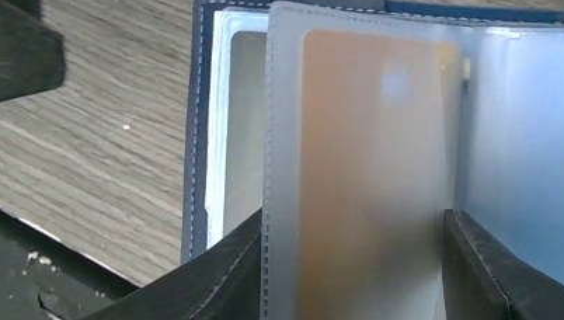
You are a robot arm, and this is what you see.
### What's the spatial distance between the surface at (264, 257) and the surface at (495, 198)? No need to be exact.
6 cm

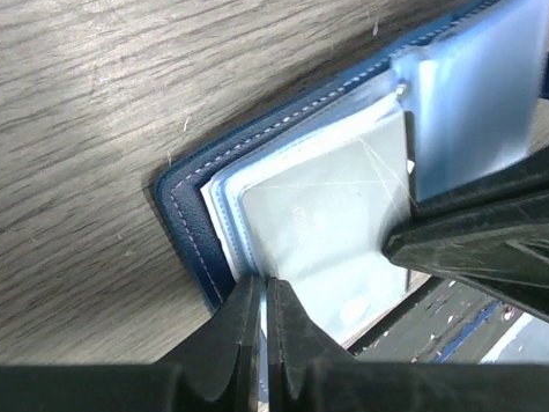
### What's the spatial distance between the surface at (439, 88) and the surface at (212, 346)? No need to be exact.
11 cm

